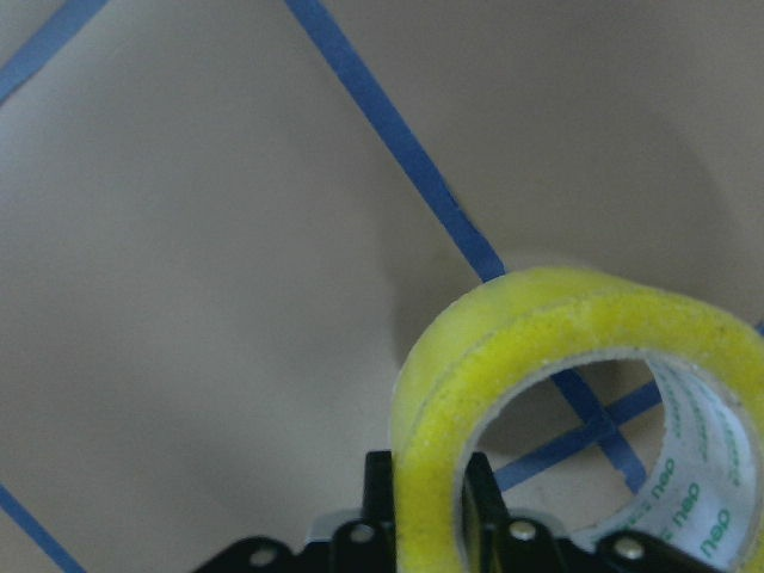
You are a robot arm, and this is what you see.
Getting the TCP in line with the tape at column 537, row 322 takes 1 in to the right and 2 in up.
